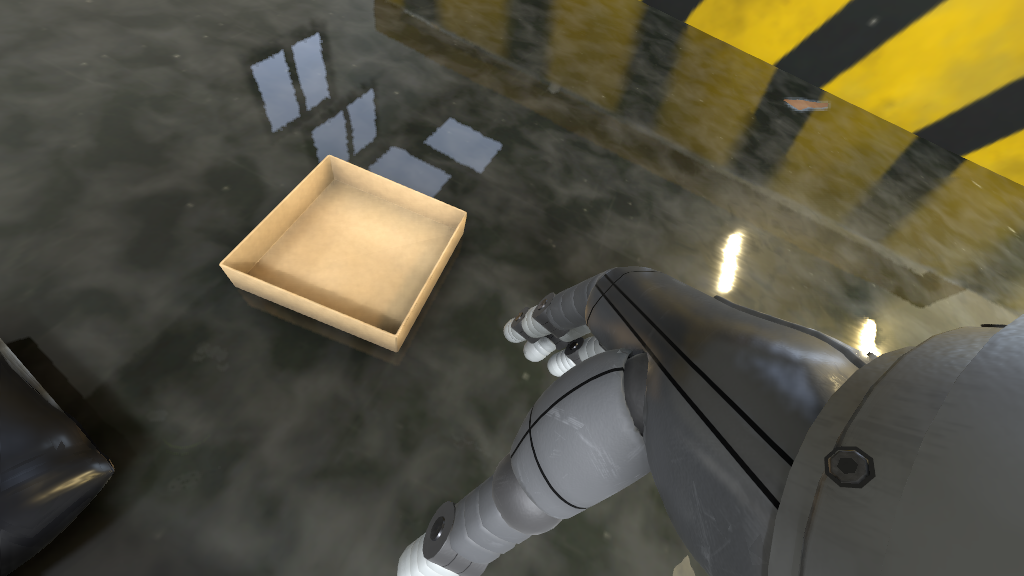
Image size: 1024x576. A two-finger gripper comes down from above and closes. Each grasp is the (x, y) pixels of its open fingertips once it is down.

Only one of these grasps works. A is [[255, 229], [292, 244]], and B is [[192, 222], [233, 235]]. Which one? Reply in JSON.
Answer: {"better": "A", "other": "misses"}

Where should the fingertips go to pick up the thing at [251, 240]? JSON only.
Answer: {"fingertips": [[424, 264], [455, 279]]}

